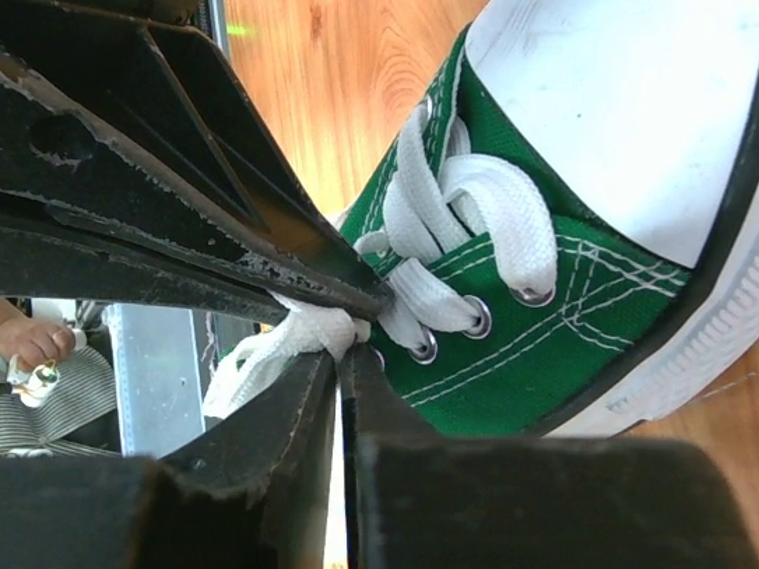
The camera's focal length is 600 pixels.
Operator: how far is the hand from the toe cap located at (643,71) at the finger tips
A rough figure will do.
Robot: 90 mm
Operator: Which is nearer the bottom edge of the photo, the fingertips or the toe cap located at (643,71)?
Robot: the fingertips
